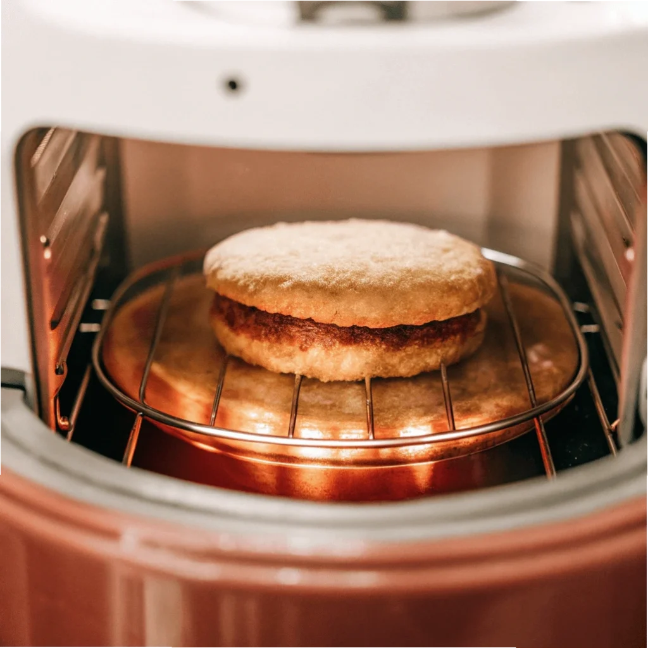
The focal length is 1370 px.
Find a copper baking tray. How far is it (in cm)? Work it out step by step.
Position in the image: (338, 416)
Edge pixels: (104, 385), (574, 389)
Size in pixels = √((574 − 104)² + (389 − 385)²) = 470 px
True size ≈ 16.5 cm
Distance = focal length × true size / size in pixels = 1370 × 16.5 / 470 = 48.1 cm
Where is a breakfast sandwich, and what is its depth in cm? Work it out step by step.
Position in the image: (348, 297)
Edge pixels: (214, 297), (488, 299)
Size in pixels = √((488 − 214)² + (299 − 297)²) = 274 px
True size ≈ 9.7 cm
Distance = focal length × true size / size in pixels = 1370 × 9.7 / 274 = 48.5 cm
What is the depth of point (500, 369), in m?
0.496
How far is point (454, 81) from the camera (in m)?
0.357
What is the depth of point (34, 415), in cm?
41.0
